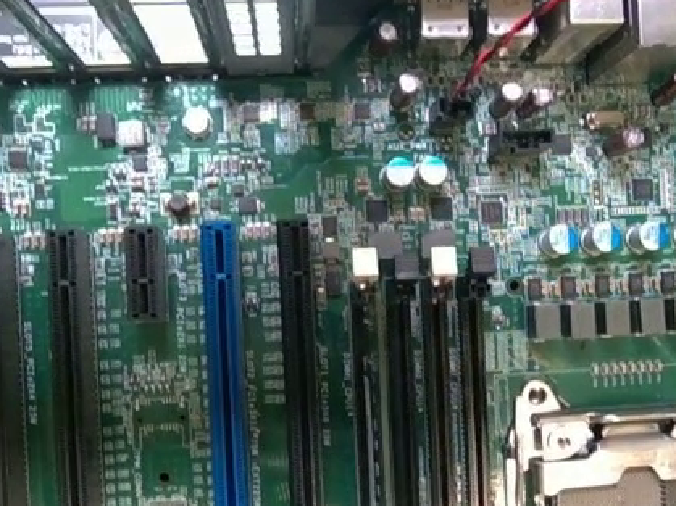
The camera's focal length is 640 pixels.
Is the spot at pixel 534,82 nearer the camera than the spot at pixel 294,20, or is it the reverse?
The spot at pixel 294,20
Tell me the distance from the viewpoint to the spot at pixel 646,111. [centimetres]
19.2 cm
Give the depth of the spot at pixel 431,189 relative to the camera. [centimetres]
18.3 cm
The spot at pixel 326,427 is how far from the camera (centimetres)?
17.7 cm
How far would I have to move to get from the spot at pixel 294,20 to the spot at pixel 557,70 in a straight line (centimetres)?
8.3 cm
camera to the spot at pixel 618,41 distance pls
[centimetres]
17.2 cm
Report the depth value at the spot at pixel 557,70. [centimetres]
19.1 cm
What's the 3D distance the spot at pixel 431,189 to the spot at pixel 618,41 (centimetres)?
6.2 cm
